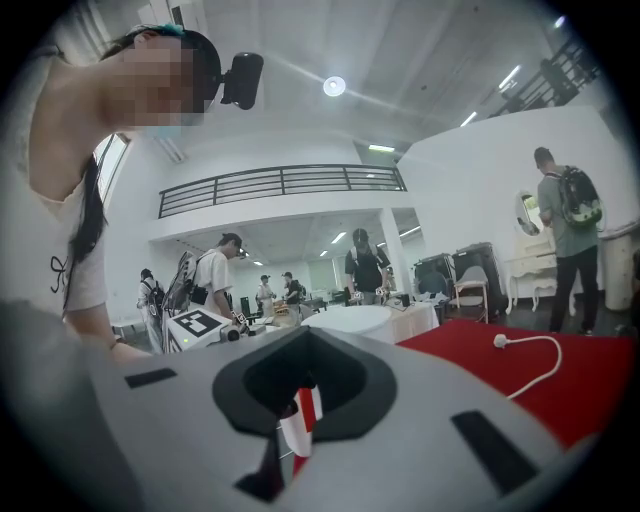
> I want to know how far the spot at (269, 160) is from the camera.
2764 mm
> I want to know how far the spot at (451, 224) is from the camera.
2016 mm
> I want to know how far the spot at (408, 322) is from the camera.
1017 mm
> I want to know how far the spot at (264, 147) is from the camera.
2784 mm
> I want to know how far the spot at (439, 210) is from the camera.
2210 mm
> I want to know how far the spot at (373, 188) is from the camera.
3018 mm
